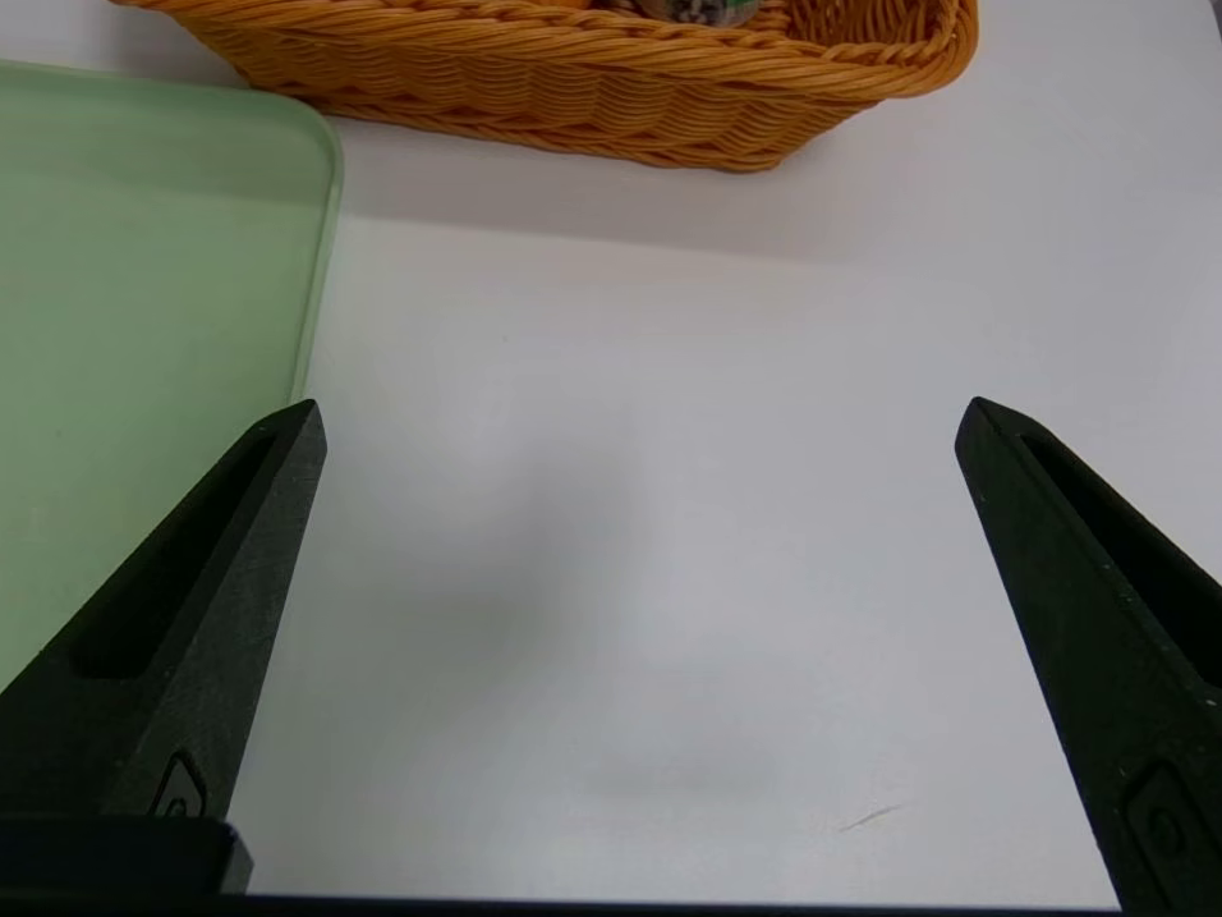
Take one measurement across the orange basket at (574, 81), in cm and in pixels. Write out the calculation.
Real span ≈ 25.5 cm
Edges: (251, 83), (946, 83)
Span in pixels = 946 − 251 = 695 px
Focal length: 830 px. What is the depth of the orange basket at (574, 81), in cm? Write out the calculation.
Distance from the camera = focal length × real span ÷ span in pixels = 830 × 25.5 ÷ 695 = 30.5 cm
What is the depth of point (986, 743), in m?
0.276
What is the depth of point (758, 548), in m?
0.292
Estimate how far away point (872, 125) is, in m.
0.367
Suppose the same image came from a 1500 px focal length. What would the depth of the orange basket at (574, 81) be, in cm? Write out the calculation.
Distance from the camera = focal length × real span ÷ span in pixels = 1500 × 25.5 ÷ 695 = 55.0 cm
